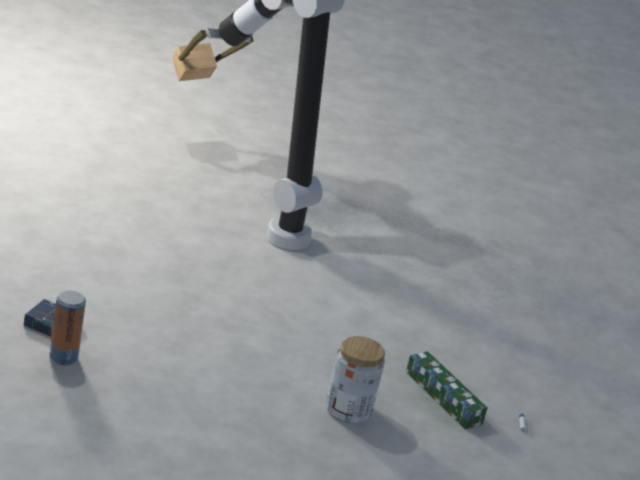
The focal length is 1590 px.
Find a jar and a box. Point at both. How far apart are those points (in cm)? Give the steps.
Jar: at (355, 379), depth: about 285.6 cm
Box: at (446, 390), depth: about 298.8 cm
Offset in the image plane: about 17.7 cm
Depth offset = 298.8 - 285.6 = 13.2 cm
Straight-line distance = sqrt(offset in the image plane^2 + depth offset^2) = sqrt(17.7^2 + 13.2^2) = 22.1 cm
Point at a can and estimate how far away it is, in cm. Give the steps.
Position in the image: (67, 327)
Edge pixels: (63, 364), (72, 291)
Size in pixels = sqrt((72 - 63)^2 + (364 - 291)^2) = 74 px
True size: about 14.0 cm
Distance = focal length * true size / size in pixels = 1590 * 14.0 / 74 = 300.8 cm
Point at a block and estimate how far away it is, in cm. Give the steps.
Position in the image: (195, 63)
Edge pixels: (174, 64), (214, 59)
Size in pixels = sqrt((214 - 174)^2 + (64 - 59)^2) = 40 px
True size: about 9.1 cm
Distance = focal length * true size / size in pixels = 1590 * 9.1 / 40 = 361.7 cm
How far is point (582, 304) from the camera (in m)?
3.44
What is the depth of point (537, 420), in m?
3.03
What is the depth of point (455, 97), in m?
4.28
